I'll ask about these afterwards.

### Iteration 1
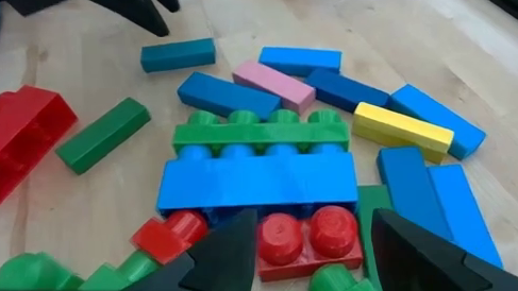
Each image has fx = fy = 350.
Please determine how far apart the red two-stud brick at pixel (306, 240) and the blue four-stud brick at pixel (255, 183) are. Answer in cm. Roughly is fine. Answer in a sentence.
They're about 5 centimetres apart.

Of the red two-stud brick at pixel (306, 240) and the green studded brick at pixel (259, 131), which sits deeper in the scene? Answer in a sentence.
That's the green studded brick.

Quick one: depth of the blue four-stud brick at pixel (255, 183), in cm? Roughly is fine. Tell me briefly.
Around 22 centimetres.

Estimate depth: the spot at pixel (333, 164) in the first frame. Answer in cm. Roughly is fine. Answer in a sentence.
Its depth is about 22 centimetres.


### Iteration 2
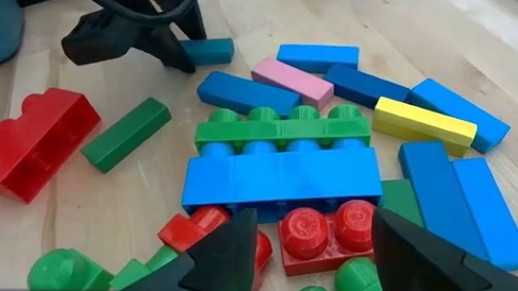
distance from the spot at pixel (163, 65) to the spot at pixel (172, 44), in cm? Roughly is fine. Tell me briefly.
approx 6 centimetres

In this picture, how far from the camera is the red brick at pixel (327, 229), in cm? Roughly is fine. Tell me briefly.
21 centimetres.

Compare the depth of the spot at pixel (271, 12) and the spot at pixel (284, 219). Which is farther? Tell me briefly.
Looks like the spot at pixel (271, 12).

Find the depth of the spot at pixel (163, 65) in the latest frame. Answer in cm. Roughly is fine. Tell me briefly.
Somewhere near 37 centimetres.


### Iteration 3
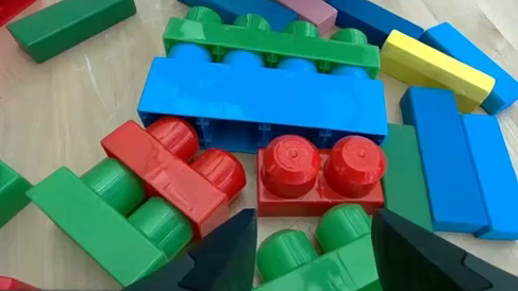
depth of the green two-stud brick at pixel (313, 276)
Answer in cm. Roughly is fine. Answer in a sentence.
It's about 14 centimetres away.


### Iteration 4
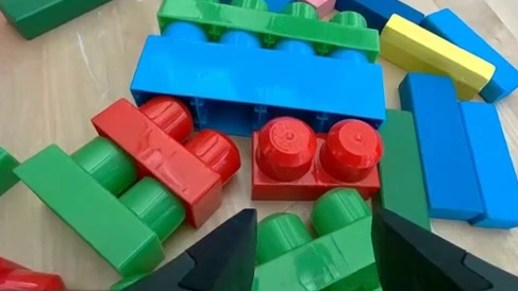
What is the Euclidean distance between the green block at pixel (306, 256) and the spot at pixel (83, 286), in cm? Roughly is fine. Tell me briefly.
Estimated: 10 centimetres.

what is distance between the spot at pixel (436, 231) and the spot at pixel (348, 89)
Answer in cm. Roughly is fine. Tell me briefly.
Somewhere around 9 centimetres.


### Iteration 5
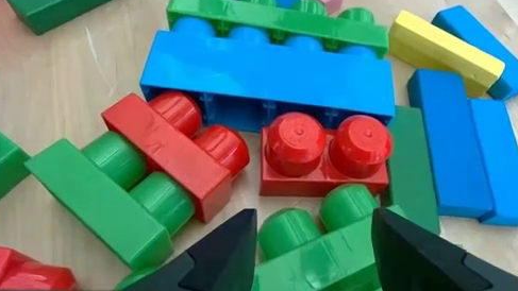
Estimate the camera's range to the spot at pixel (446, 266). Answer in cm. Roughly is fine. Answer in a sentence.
It's roughly 6 centimetres from the lens.

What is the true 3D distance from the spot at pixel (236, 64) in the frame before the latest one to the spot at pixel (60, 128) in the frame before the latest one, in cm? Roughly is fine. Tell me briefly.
Close to 10 centimetres.

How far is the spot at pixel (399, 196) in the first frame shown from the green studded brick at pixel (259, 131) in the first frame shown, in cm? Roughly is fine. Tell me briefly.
11 centimetres or so.

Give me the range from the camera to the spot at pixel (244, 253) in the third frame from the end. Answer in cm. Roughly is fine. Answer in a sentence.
It's about 8 centimetres away.

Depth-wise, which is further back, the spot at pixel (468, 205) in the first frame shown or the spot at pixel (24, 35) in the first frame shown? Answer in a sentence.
The spot at pixel (24, 35) in the first frame shown is further.

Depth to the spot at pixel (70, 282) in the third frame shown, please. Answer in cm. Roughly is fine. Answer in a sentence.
The spot at pixel (70, 282) in the third frame shown sits about 16 centimetres away.

